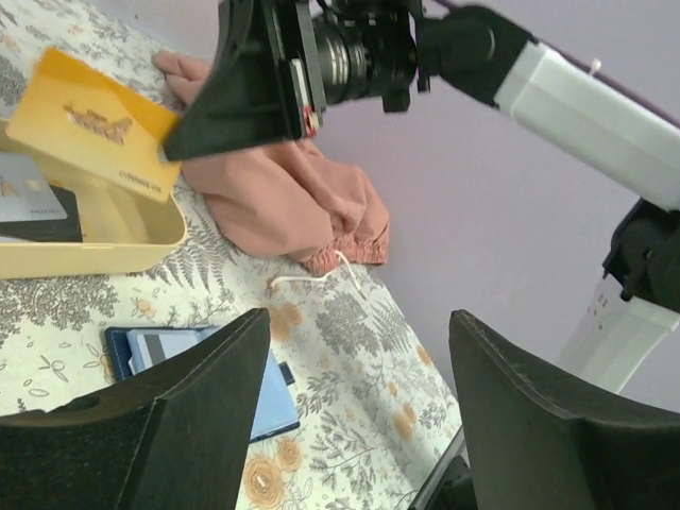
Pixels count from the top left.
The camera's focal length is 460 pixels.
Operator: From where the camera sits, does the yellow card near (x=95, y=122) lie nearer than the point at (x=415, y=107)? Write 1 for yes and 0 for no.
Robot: 1
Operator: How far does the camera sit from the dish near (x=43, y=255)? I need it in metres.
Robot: 0.278m.
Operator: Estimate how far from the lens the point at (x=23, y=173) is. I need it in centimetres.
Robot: 31.1cm.
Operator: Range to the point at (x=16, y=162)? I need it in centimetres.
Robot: 31.2cm.
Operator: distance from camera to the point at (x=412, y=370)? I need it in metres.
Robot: 0.699m.
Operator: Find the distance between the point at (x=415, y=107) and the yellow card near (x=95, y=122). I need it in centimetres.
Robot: 70.1cm.
